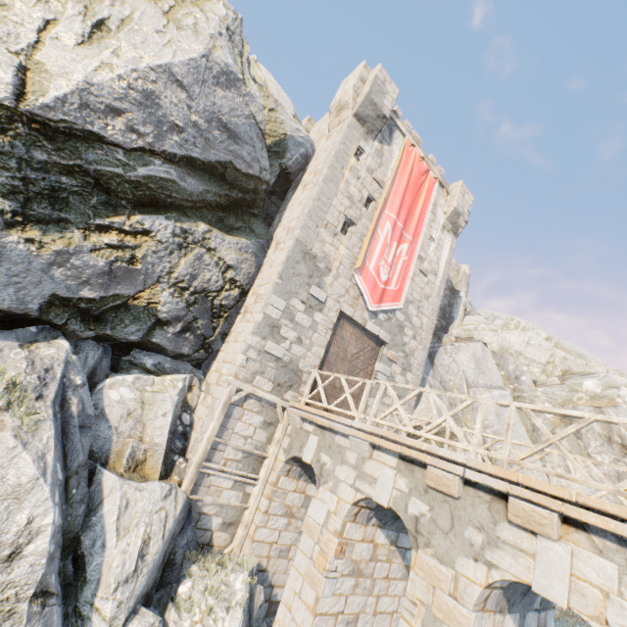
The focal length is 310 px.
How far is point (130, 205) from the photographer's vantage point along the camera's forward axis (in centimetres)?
871

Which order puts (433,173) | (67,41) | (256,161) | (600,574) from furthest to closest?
(433,173)
(256,161)
(67,41)
(600,574)

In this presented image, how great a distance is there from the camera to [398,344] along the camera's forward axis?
14.4 metres

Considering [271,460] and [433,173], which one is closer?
[271,460]

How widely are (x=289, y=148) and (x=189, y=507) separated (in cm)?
1357

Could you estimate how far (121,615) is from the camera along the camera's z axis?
6.14m

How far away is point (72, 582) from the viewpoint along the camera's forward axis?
19.9 feet

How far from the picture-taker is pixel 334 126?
14211 mm

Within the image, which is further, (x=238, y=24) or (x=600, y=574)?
(x=238, y=24)

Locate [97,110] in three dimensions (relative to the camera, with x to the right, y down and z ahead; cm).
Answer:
(-503, -473, 730)

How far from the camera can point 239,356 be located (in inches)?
388

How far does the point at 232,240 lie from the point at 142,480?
765 centimetres

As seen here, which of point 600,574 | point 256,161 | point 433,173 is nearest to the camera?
point 600,574

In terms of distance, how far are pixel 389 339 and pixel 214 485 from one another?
8.77m

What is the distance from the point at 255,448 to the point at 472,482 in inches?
253

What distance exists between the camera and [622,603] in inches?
155

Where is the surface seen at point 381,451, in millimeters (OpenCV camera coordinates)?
(1616, 3267, 7441)

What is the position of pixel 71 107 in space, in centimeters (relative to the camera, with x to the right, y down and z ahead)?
(-534, -454, 690)

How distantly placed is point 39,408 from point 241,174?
910 centimetres

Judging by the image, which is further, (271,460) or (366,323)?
(366,323)

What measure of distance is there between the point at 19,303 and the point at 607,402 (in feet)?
88.4

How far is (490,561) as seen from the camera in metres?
5.04

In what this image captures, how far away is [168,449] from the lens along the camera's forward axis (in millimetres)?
8766
